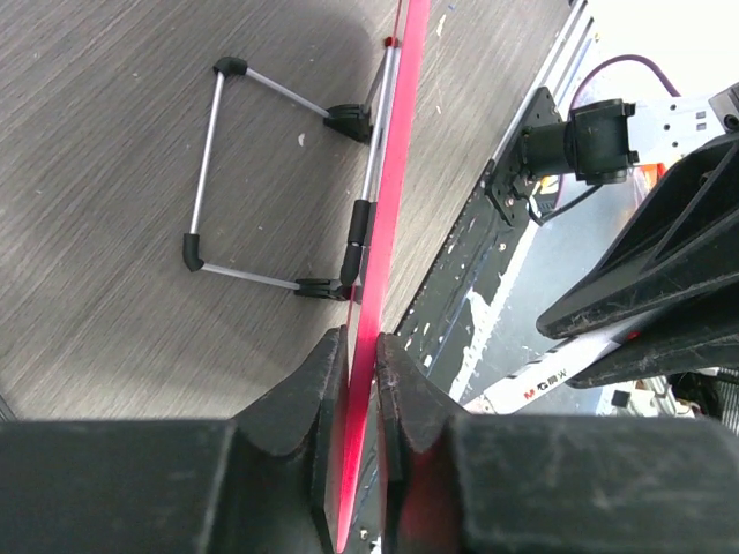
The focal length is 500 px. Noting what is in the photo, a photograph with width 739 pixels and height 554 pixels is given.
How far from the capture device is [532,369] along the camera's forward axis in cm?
15.1

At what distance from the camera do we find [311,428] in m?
0.073

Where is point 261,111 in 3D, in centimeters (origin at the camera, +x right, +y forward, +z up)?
(-8.3, 38.1, 12.7)

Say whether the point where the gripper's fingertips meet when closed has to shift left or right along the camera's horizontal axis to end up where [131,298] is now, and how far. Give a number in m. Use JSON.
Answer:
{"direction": "left", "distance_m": 0.150}

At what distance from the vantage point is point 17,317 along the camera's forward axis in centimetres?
27.8

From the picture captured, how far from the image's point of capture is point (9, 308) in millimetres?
275

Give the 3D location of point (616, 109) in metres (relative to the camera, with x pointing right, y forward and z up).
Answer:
(0.252, 0.509, 0.172)

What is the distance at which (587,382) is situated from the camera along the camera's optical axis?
15.3 centimetres

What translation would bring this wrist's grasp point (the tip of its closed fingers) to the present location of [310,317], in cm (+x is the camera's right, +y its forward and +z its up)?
(-4.6, 26.7, -1.5)

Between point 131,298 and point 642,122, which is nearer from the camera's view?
point 131,298

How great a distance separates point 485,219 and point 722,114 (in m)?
0.428

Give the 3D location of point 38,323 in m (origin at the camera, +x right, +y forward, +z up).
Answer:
(-0.191, 0.284, -0.027)

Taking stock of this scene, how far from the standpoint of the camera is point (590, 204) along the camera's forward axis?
0.776 metres

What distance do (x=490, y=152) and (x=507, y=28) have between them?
6.47 inches

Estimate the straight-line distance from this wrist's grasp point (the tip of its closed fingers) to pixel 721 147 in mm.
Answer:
124

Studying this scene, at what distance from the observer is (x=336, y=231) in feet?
1.422

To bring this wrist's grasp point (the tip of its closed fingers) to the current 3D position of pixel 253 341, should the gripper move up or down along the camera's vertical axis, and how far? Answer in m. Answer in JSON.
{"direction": "down", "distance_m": 0.030}

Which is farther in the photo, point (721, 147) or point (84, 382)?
point (84, 382)

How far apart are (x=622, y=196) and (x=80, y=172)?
2.744 feet

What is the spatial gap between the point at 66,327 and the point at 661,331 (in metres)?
0.305

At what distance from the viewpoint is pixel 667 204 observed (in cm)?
16.3

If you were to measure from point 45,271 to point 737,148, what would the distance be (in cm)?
32.9

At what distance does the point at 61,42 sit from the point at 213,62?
9.5cm

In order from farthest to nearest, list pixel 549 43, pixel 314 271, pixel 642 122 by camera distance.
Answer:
pixel 549 43 > pixel 642 122 > pixel 314 271

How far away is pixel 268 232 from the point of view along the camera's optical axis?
1.269 feet

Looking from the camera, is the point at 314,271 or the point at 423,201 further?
the point at 423,201

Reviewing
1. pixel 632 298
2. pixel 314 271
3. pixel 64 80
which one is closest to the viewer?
pixel 632 298
